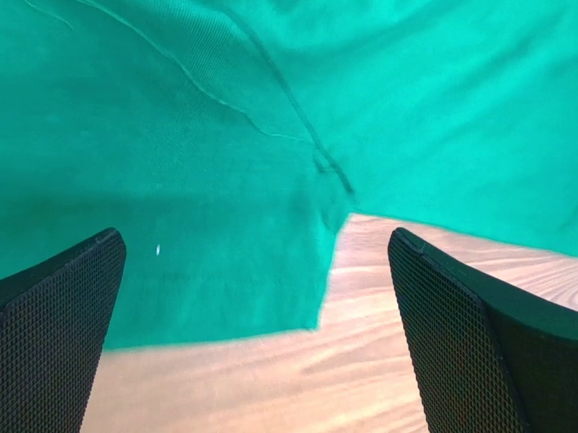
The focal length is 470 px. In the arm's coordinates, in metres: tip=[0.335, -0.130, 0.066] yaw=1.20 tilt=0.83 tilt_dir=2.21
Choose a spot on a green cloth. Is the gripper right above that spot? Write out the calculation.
Green cloth: pixel (208, 81)
Spot straight below the gripper: (197, 206)
Error right in the picture ≈ 0.005 m
Error up in the picture ≈ 0.049 m
Picture right, in the arm's axes = (cos(yaw), sin(yaw)) = (cos(1.20), sin(1.20)) = (0.362, 0.932)
Picture up, in the arm's axes = (-sin(yaw), cos(yaw)) = (-0.932, 0.362)
Move = error right · picture right + error up · picture up = 0.005 · (0.362, 0.932) + 0.049 · (-0.932, 0.362) = (-0.044, 0.022) m
Target = tip + move = (0.335, -0.130) + (-0.044, 0.022) = (0.291, -0.108) m
Distance to move = √((-0.044)² + 0.022²) = 0.049 m
Lined up (within 0.02 m)? 0.049 ≥ 0.02, so no
